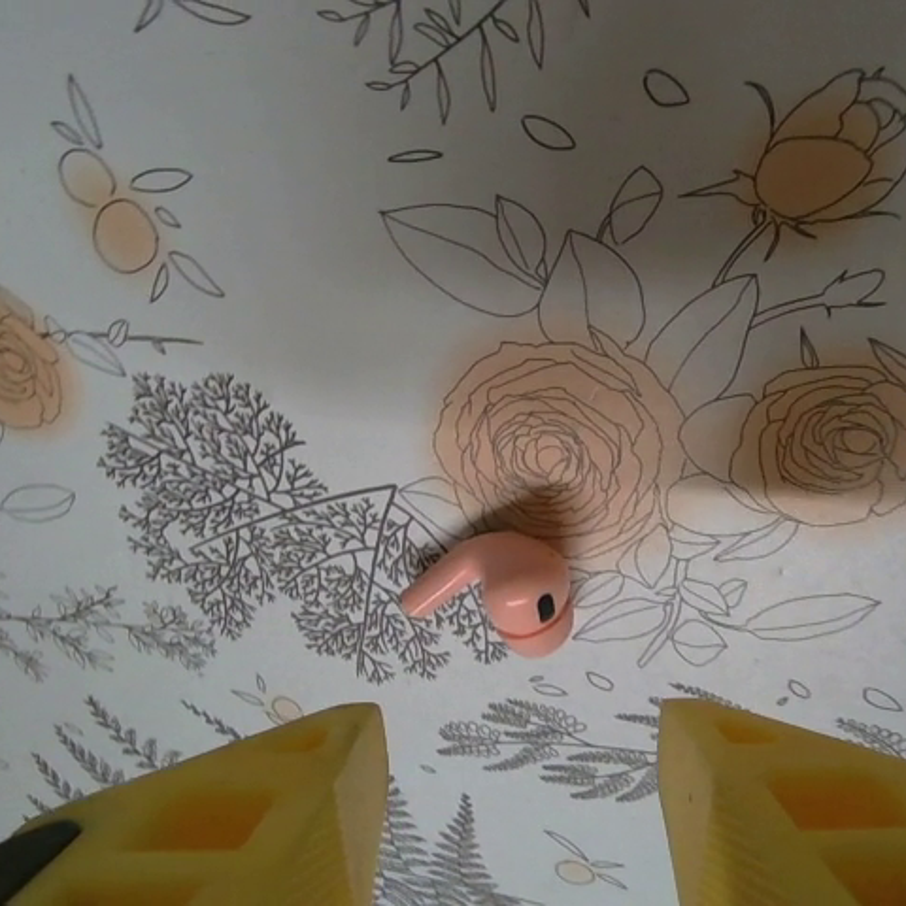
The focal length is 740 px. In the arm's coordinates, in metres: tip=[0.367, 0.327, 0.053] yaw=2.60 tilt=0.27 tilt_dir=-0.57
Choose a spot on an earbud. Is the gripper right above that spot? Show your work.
Earbud: pixel (521, 574)
Going straight down, the gripper lands at: (566, 604)
Offset right in the image ≈ -0.007 m
Offset up in the image ≈ 0.006 m
Image right, in the arm's axes = (cos(yaw), sin(yaw)) = (cos(2.60), sin(2.60)) = (-0.857, 0.516)
Image up, in the arm's axes = (-sin(yaw), cos(yaw)) = (-0.516, -0.857)
Move = offset right * image right + offset up * image up = -0.007 * (-0.857, 0.516) + 0.006 * (-0.516, -0.857) = (0.003, -0.009) m
New position = tip + move = (0.367, 0.327) + (0.003, -0.009) = (0.370, 0.318) m
Length of the move = sqrt(0.003^2 + (-0.009)^2) = 0.009 m
Lined up (within 0.02 m)? 0.009 < 0.02, so yes
